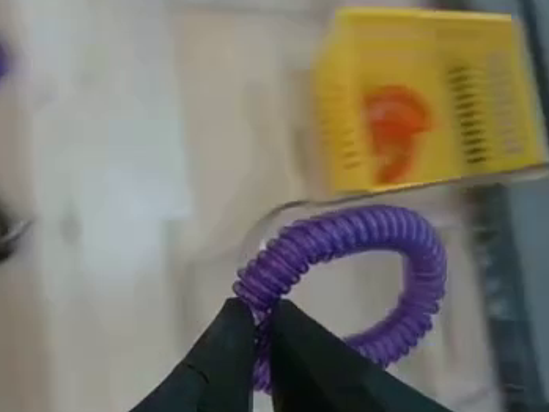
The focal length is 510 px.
i need the depth for the spot at (379, 32)
Estimated at 13.5 inches.
i need the depth for the spot at (51, 233)
Estimated at 10.4 inches.
i need the depth for the spot at (10, 359)
Estimated at 9.6 inches.
